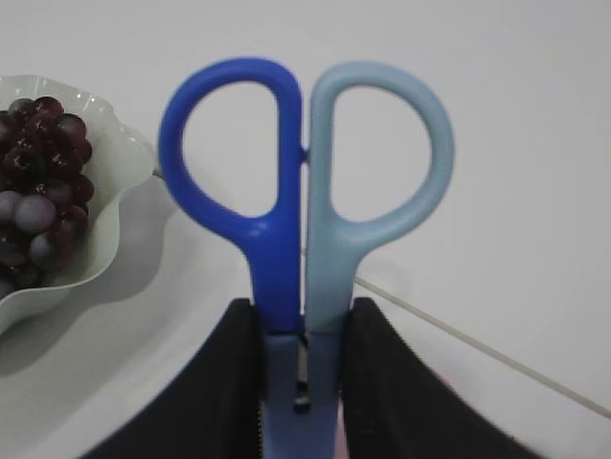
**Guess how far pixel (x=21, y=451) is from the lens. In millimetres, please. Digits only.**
251

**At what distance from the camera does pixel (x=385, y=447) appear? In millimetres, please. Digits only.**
76

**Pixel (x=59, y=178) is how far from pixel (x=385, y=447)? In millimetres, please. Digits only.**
280

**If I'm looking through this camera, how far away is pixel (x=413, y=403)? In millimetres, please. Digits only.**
80

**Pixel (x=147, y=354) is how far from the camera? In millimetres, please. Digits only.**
285

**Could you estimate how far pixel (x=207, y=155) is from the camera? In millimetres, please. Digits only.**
399

